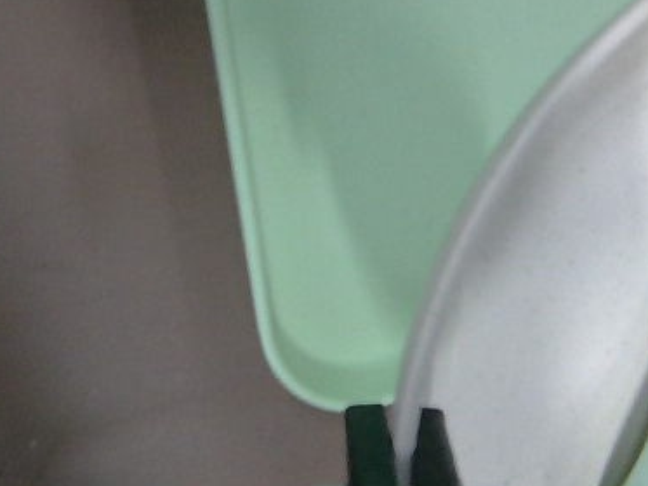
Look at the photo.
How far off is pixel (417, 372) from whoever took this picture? 15.4 centimetres.
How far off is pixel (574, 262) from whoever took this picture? 17.0 centimetres.
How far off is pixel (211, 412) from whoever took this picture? 23.3 centimetres.
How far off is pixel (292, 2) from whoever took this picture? 20.0 centimetres.
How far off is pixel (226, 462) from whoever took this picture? 23.9 centimetres.
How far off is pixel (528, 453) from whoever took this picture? 17.7 centimetres.
